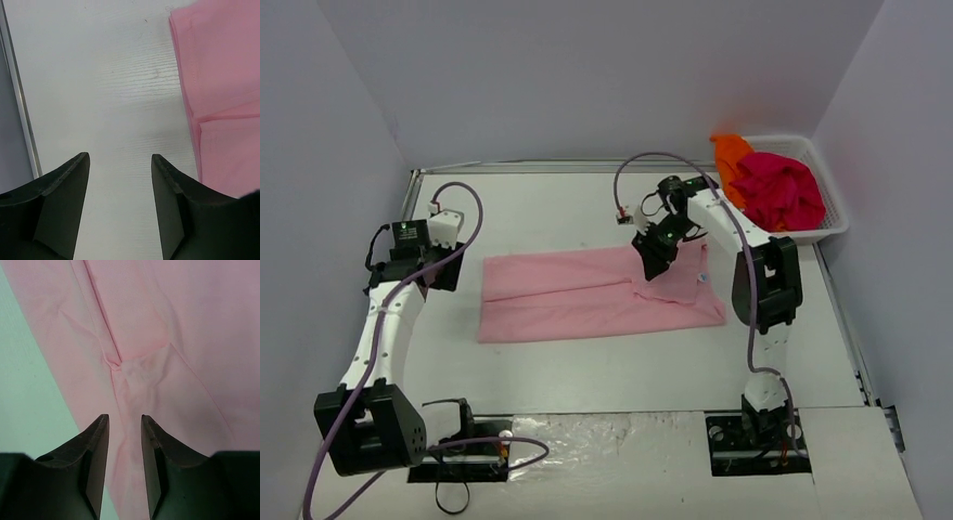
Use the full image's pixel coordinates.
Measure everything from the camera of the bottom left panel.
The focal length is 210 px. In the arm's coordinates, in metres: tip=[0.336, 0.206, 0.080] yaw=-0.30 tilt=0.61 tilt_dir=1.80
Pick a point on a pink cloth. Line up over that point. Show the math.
Pink cloth: at (213, 330)
Where the gripper would land: (149, 387)
Offset right in the picture: about 0.053 m
Offset up in the picture: about 0.055 m
Picture right, in the arm's axes = (cos(yaw), sin(yaw)) = (cos(-0.30), sin(-0.30)) = (0.955, -0.296)
Picture up, in the arm's axes = (-sin(yaw), cos(yaw)) = (0.296, 0.955)
Move = offset right * picture right + offset up * picture up = 0.053 * (0.955, -0.296) + 0.055 * (0.296, 0.955) = (0.067, 0.037) m
Target = tip + move = (0.336, 0.206) + (0.067, 0.037) = (0.403, 0.243) m
Distance to move = sqrt(0.067^2 + 0.037^2) = 0.077 m
Already lined up (within 0.02 m)? 0.077 >= 0.02, so no
